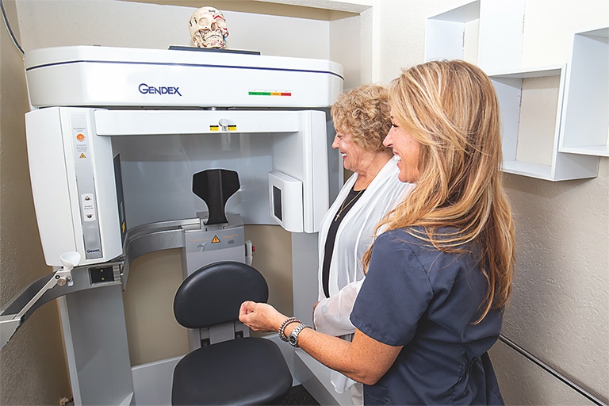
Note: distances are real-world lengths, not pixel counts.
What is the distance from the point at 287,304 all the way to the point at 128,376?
0.89m

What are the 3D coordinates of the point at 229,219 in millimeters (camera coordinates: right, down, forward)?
(-359, 78, 1944)

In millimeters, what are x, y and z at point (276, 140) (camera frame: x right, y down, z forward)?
(-126, -280, 1824)

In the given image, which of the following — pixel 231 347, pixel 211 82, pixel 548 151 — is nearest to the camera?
pixel 548 151

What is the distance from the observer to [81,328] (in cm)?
165

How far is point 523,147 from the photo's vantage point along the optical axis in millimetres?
1181

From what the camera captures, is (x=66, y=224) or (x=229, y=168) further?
(x=229, y=168)

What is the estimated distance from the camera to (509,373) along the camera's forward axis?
1.28 meters

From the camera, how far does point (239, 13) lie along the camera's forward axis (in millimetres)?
2008

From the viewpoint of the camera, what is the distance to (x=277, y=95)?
142cm

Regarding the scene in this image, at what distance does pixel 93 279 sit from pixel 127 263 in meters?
0.21

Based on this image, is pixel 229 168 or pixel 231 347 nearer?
pixel 231 347

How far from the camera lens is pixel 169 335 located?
217 cm

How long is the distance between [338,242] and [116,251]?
2.32 feet

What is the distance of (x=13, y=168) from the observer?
1.55 meters

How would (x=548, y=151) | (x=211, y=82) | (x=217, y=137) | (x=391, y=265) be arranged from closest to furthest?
(x=391, y=265), (x=548, y=151), (x=211, y=82), (x=217, y=137)

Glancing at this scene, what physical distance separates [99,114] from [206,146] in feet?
2.72

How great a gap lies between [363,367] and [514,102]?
0.85 metres

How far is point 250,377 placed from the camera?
1510 mm

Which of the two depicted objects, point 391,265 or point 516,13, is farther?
point 516,13

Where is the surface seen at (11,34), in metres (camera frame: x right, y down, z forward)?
(-1.13, -0.65, 1.56)

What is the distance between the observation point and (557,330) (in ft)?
3.64

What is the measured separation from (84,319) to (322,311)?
102cm
